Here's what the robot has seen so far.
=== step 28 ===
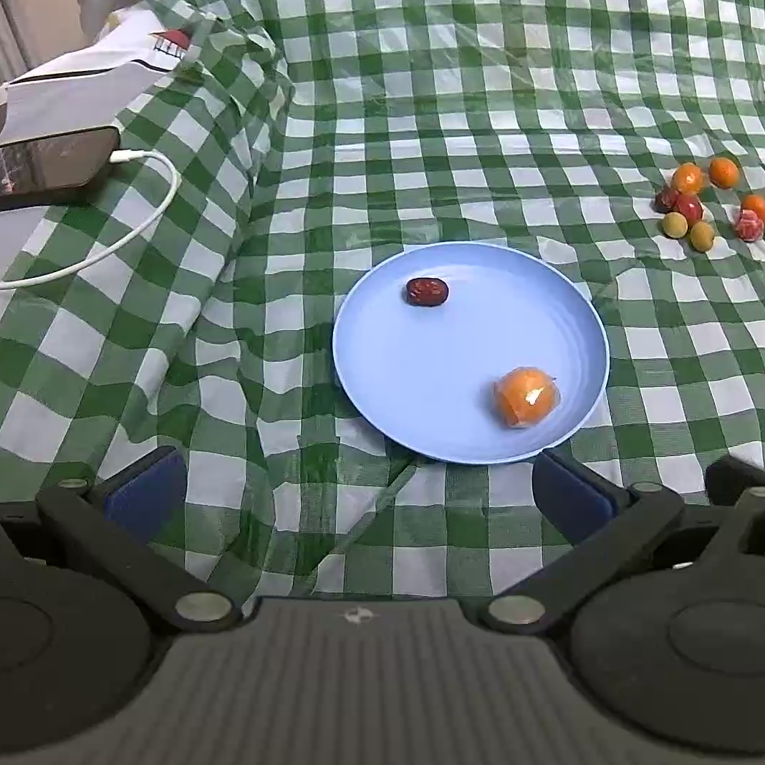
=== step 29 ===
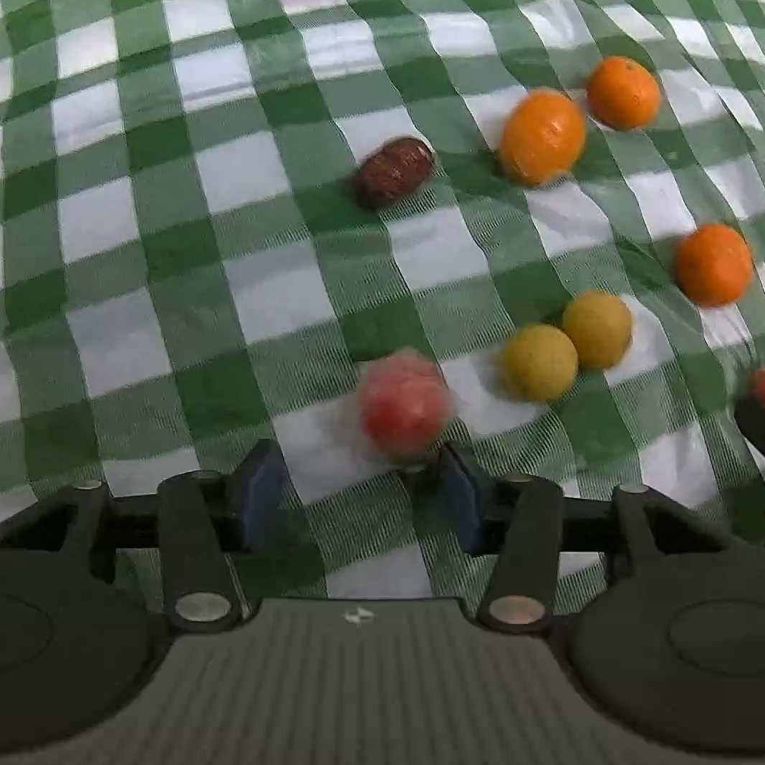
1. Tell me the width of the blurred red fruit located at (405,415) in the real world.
3.0 cm.
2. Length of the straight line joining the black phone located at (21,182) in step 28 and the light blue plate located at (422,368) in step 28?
30.8 cm.
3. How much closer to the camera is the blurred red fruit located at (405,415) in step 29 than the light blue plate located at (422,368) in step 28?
22.6 cm.
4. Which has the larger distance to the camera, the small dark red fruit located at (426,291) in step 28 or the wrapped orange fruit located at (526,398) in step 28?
The small dark red fruit.
